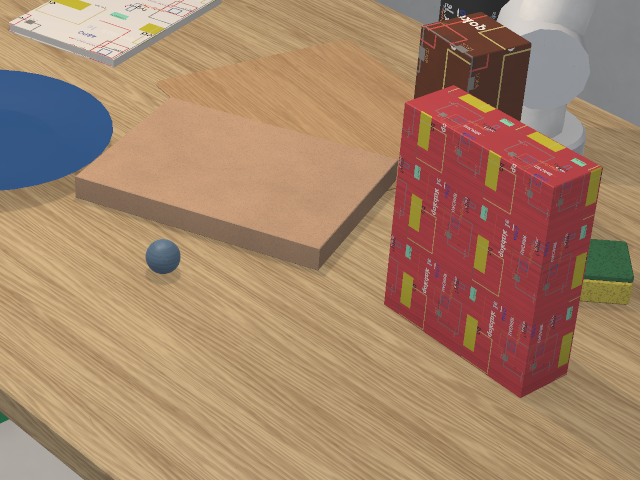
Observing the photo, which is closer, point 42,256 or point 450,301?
point 450,301

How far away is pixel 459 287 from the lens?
147.1 cm

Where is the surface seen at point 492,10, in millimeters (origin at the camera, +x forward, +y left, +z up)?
(1864, -184, 245)

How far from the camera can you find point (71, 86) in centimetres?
182.8

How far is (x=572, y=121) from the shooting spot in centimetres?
180.5

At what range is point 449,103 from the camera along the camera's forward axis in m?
1.454

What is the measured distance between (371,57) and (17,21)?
0.403m

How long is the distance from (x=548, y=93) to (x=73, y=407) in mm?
599

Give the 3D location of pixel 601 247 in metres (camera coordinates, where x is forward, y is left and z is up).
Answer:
(1.609, -0.260, -0.007)

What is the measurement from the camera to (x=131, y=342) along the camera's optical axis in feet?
4.875

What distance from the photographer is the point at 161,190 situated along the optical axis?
1.653 metres

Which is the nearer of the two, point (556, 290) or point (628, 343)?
point (556, 290)

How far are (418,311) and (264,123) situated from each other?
1.129ft

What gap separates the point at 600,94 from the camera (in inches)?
88.59

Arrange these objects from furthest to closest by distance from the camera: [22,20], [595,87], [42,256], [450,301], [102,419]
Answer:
[595,87], [22,20], [42,256], [450,301], [102,419]

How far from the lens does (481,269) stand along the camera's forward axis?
1442 millimetres

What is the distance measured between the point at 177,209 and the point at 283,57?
0.389m
